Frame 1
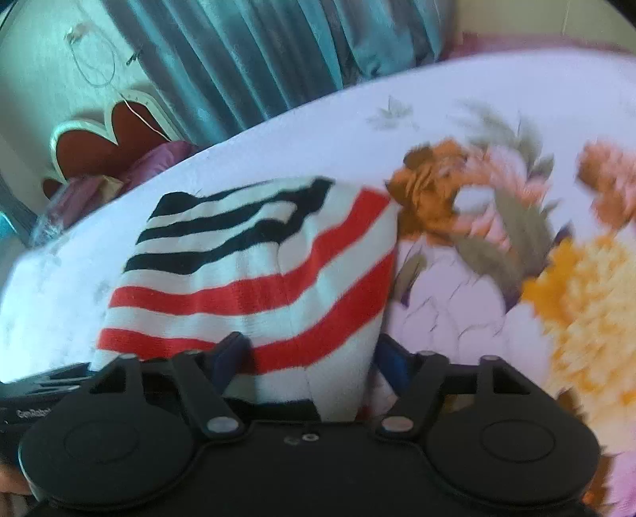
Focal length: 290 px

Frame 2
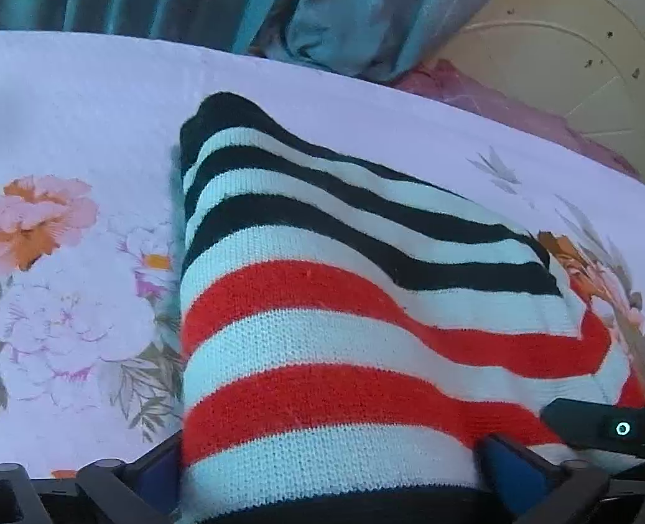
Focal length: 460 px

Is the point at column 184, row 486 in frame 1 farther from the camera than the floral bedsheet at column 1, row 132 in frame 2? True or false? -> False
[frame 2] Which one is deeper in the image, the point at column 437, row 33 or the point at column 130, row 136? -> The point at column 437, row 33
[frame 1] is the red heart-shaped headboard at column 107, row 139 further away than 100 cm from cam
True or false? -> True
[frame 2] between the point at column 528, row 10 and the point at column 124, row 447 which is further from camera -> The point at column 528, row 10
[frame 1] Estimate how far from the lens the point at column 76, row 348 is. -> 26.6 cm
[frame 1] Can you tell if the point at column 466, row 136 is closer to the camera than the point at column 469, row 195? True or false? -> False
